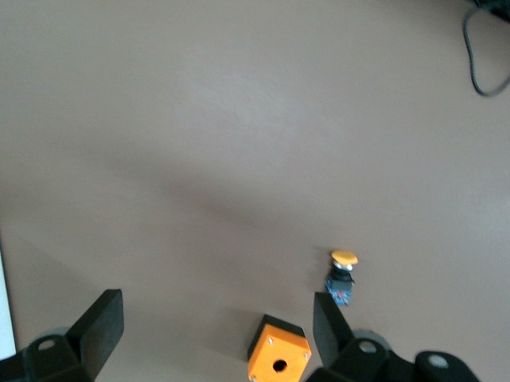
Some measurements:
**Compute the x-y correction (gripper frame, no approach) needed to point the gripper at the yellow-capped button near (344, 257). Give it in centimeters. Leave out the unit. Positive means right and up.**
(17, -10)

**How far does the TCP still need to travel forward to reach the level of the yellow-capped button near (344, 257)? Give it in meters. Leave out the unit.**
0.33

